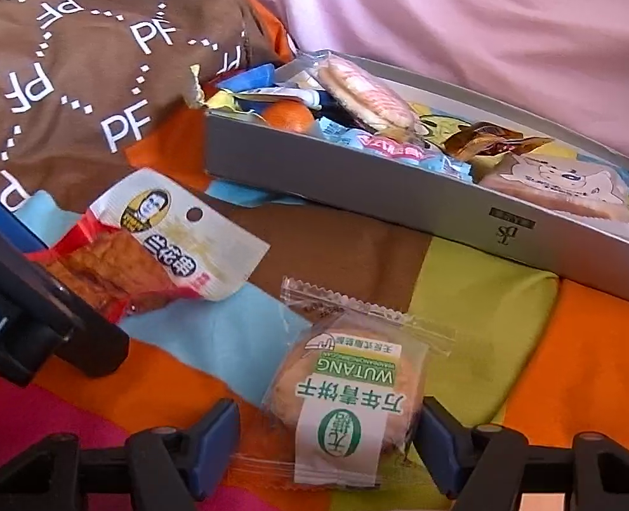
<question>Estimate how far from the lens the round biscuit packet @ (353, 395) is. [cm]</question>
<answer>12.1</answer>
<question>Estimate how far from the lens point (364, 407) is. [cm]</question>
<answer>11.9</answer>
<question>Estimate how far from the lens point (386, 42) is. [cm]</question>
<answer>44.7</answer>
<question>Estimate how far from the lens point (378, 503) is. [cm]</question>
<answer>13.5</answer>
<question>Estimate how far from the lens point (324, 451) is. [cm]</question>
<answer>11.6</answer>
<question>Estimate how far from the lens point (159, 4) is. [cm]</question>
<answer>30.3</answer>
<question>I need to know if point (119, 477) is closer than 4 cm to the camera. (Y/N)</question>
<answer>N</answer>
